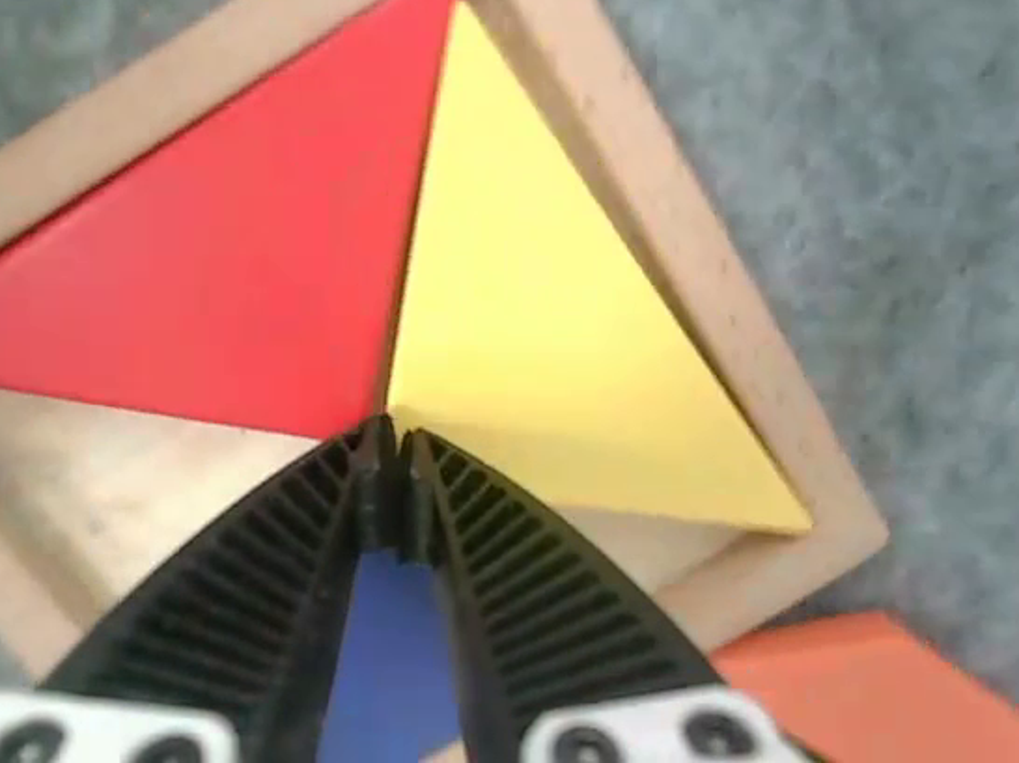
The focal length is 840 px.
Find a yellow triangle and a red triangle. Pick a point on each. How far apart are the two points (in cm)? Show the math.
Yellow triangle: at (551, 336), depth ≈ 12.6 cm
Red triangle: at (208, 267), depth ≈ 11.7 cm
Gap across the image ≈ 5.0 cm
Depth gap = 12.6 - 11.7 = 0.9 cm
Distance = √(gap across the image² + depth gap²) = √(5.0² + 0.9²) = 5.1 cm
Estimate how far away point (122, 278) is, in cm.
11.6
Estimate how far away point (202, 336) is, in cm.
11.9
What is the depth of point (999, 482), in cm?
14.4
